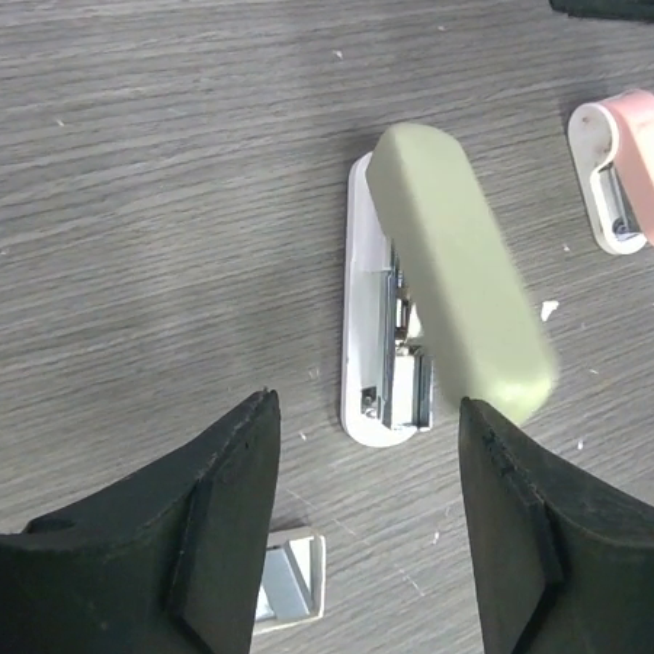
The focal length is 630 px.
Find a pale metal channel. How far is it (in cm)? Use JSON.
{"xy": [397, 353], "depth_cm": 22.1}
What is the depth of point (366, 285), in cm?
23.1
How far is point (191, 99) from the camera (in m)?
0.204
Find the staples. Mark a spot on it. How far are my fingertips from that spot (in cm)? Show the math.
Where the fingertips would meet: pixel (367, 410), depth ≈ 14.9 cm
Staples: pixel (287, 576), depth ≈ 20.8 cm
Forward = object depth - fingertip depth = 20.8 - 14.9 = 5.9 cm
Right of the fingertips ≈ -2.8 cm
Down from the fingertips ≈ 6.2 cm
Straight-line distance = √(forward² + right² + down²) = √(5.9² + (-2.8)² + 6.2²) = 9.0 cm
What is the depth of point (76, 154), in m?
0.192
